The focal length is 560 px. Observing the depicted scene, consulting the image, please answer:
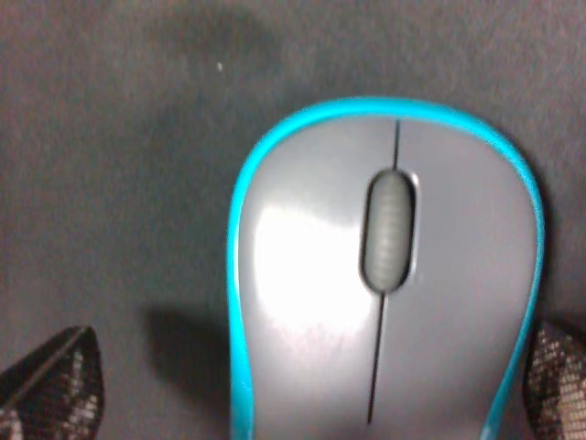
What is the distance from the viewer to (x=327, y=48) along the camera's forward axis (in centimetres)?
10.7

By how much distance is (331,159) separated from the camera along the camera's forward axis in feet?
0.319

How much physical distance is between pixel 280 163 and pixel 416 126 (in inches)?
0.96

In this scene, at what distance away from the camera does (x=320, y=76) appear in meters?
0.110

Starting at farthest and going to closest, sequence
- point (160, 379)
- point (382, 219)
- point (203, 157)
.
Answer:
point (160, 379) → point (203, 157) → point (382, 219)

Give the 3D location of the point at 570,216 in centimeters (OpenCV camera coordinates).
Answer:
(5.7, -0.1, 11.6)

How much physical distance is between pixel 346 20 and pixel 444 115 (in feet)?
0.085

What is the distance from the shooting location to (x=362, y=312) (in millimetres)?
97

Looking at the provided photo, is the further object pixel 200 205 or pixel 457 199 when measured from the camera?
pixel 200 205

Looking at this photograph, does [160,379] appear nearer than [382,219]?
No

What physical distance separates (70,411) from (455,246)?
0.079 m

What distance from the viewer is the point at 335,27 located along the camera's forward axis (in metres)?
0.106

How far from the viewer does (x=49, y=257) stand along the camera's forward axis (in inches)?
5.26

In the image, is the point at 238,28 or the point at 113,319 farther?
the point at 113,319

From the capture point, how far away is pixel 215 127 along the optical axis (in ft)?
0.382

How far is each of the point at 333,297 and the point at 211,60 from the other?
53 mm

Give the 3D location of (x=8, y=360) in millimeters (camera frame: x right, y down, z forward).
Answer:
(-75, 36, 147)

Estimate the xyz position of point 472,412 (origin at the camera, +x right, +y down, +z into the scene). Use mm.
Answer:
(32, 34, 101)

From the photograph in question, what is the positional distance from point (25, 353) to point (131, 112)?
0.240 feet

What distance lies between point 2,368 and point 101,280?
0.039 metres

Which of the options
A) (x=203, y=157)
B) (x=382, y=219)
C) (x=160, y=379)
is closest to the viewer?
(x=382, y=219)

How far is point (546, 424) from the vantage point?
0.394 feet

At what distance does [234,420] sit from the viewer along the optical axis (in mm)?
109
